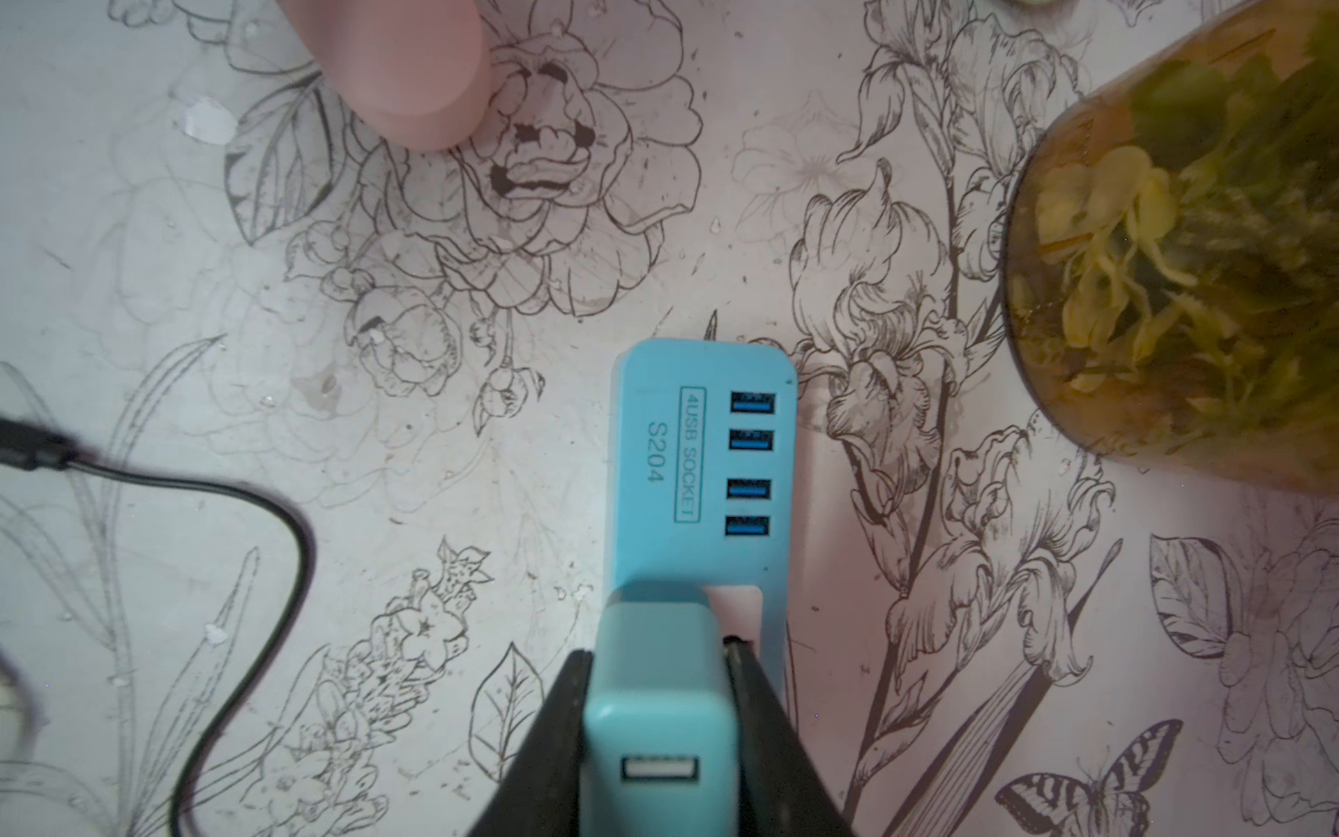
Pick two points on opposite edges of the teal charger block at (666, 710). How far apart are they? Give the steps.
Actual size ≈ 2.4 cm
Endpoints: (584, 710), (735, 710)
Size in pixels = 735 − 584 = 151 px
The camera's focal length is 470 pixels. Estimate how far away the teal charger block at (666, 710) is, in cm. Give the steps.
Distance = focal length × actual size ÷ size in pixels = 470 × 2.4 ÷ 151 = 7.5 cm
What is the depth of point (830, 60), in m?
0.162
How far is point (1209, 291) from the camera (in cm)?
13.0
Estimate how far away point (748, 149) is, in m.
0.157
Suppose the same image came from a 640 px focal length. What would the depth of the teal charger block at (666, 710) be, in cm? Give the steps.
Distance = focal length × actual size ÷ size in pixels = 640 × 2.4 ÷ 151 = 10.2 cm
